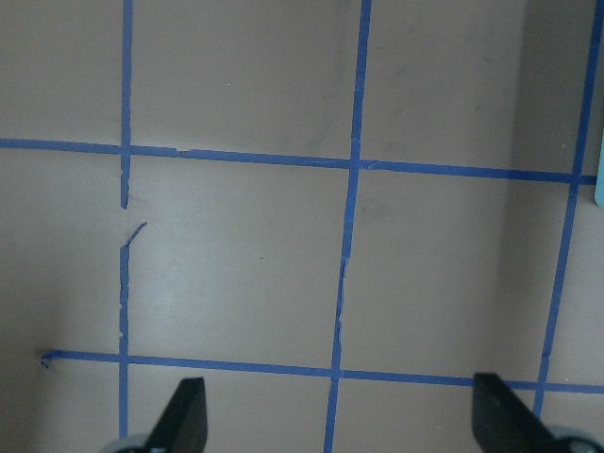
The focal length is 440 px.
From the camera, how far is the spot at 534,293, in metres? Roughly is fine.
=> 0.49
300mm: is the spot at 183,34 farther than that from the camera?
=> yes
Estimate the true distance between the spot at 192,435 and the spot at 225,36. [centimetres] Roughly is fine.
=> 41
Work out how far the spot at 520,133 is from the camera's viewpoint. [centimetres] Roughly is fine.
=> 46
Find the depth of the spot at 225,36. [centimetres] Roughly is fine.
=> 45
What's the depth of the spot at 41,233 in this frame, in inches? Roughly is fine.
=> 19
